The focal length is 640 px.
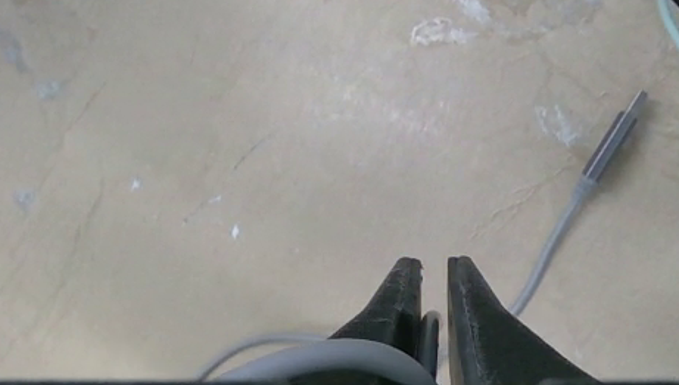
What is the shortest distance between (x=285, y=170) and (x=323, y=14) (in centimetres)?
8.5

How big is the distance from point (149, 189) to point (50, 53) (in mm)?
110

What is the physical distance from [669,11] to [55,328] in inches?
15.15

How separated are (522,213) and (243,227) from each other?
15.2cm

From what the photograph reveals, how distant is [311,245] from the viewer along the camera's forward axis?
344mm

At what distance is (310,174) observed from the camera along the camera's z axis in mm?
345

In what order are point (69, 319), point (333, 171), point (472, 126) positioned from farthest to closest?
point (69, 319) → point (333, 171) → point (472, 126)

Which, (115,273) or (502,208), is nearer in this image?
(502,208)

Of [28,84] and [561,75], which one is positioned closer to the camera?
[561,75]

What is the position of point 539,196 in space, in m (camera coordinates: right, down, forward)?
(0.095, 0.002, 0.294)

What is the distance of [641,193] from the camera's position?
274 millimetres

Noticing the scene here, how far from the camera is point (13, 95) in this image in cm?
43.2

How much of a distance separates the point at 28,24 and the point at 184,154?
0.141 metres

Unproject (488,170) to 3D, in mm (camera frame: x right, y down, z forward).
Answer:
(73, -11, 305)

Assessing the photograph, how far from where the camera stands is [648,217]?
27.3 cm

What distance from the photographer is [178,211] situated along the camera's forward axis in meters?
0.380

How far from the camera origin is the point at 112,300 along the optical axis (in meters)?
0.398

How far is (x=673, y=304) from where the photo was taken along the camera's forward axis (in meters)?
0.268

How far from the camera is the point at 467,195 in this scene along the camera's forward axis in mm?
309

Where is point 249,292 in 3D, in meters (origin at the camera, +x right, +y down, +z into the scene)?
(-0.047, 0.055, 0.360)

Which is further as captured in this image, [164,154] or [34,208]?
[34,208]

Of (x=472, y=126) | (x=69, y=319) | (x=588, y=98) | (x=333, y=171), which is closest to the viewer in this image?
(x=588, y=98)
